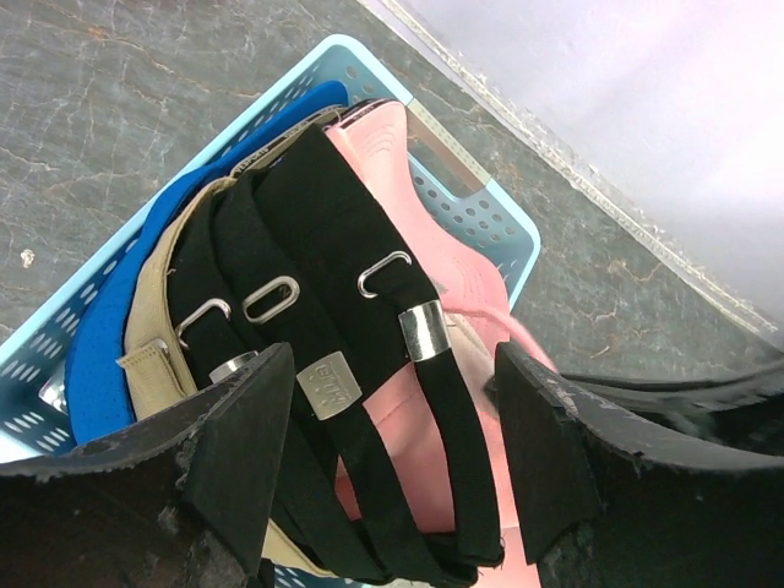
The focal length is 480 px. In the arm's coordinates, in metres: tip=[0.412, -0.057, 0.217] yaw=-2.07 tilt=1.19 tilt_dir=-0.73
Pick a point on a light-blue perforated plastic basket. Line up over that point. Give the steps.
Light-blue perforated plastic basket: pixel (480, 218)
Going straight down, the gripper lands at: (348, 364)
Error right in the image ≈ 0.157 m
Error up in the image ≈ 0.130 m
Image right, in the arm's axes = (cos(yaw), sin(yaw)) = (cos(-2.07), sin(-2.07)) = (-0.479, -0.878)
Image up, in the arm's axes = (-sin(yaw), cos(yaw)) = (0.878, -0.479)
Move = error right × image right + error up × image up = 0.157 × (-0.479, -0.878) + 0.130 × (0.878, -0.479) = (0.039, -0.200) m
Goal = tip + move = (0.412, -0.057) + (0.039, -0.200) = (0.451, -0.257) m
Distance to move = √(0.039² + (-0.200)²) = 0.204 m
Lined up to begin with (within 0.02 m)? 0.204 ≥ 0.02, so no
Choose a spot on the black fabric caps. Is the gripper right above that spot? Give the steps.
Black fabric caps: pixel (319, 233)
Going straight down, the gripper lands at: (348, 364)
Error right in the image ≈ -0.013 m
Error up in the image ≈ 0.049 m
Image right, in the arm's axes = (cos(yaw), sin(yaw)) = (cos(-2.07), sin(-2.07)) = (-0.479, -0.878)
Image up, in the arm's axes = (-sin(yaw), cos(yaw)) = (0.878, -0.479)
Move = error right × image right + error up × image up = -0.013 × (-0.479, -0.878) + 0.049 × (0.878, -0.479) = (0.049, -0.012) m
Goal = tip + move = (0.412, -0.057) + (0.049, -0.012) = (0.461, -0.069) m
Distance to move = √(0.049² + (-0.012)²) = 0.050 m
Lined up (within 0.02 m)? 0.050 ≥ 0.02, so no
